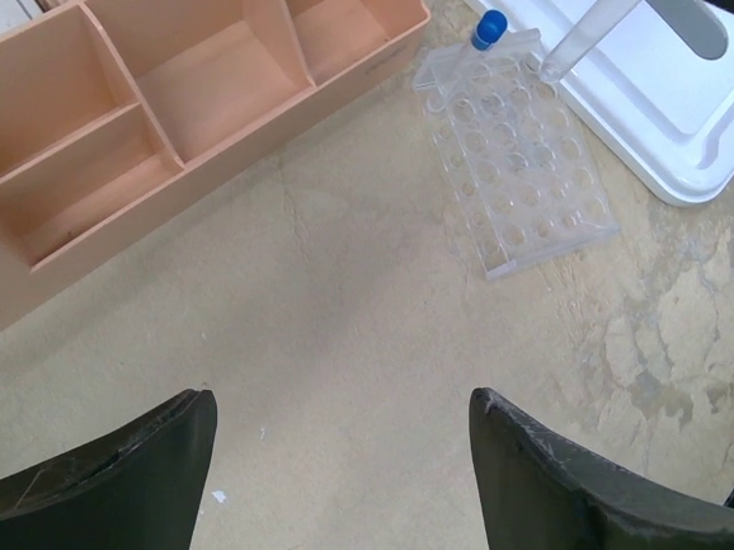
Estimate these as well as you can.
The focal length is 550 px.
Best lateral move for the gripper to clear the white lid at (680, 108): left.
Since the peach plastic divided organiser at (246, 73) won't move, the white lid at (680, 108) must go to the left in the image to meet it.
